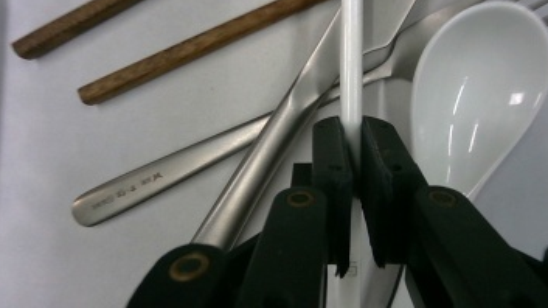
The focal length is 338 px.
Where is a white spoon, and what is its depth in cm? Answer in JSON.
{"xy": [479, 90], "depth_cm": 11.0}
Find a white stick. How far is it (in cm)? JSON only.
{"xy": [353, 28], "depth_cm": 9.2}
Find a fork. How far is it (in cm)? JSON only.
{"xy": [227, 145], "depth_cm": 12.5}
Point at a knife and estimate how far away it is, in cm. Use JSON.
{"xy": [305, 102], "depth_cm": 11.4}
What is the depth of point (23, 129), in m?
0.13
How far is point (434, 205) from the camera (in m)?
0.07
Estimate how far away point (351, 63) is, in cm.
9.6
